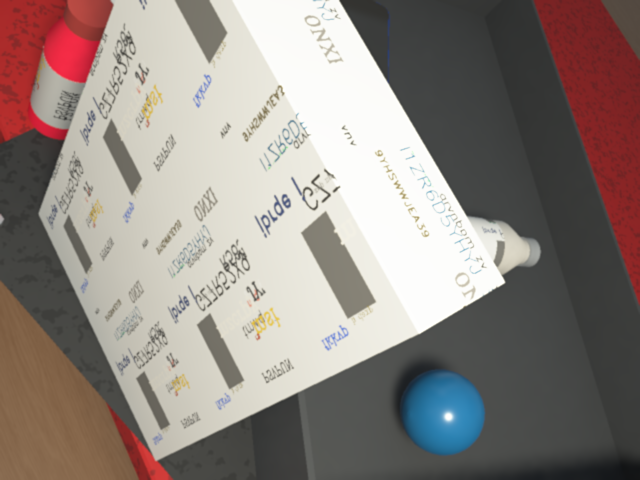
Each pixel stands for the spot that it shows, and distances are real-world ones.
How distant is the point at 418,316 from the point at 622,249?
0.695 meters

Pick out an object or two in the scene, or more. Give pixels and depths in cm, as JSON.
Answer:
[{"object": "box", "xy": [248, 210], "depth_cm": 26.3}]

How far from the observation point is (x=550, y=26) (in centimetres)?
96.3

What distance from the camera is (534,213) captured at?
29.47 inches

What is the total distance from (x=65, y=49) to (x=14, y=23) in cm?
13.6

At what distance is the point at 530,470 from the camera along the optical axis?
0.587 metres

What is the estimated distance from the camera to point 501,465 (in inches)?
22.57

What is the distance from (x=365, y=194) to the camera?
0.223 m

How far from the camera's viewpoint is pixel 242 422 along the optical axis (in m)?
0.474

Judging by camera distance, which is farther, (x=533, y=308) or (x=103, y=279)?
(x=533, y=308)

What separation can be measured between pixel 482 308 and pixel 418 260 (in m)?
0.442

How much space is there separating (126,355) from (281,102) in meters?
0.249

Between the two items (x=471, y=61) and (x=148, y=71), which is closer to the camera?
(x=148, y=71)

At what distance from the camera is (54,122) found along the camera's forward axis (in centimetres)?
47.5

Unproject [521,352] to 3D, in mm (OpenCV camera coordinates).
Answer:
(199, 111, 644)

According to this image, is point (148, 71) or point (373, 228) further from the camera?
point (148, 71)

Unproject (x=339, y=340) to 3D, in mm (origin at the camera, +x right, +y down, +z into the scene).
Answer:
(7, 38, 243)

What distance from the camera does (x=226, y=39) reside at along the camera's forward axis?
240mm
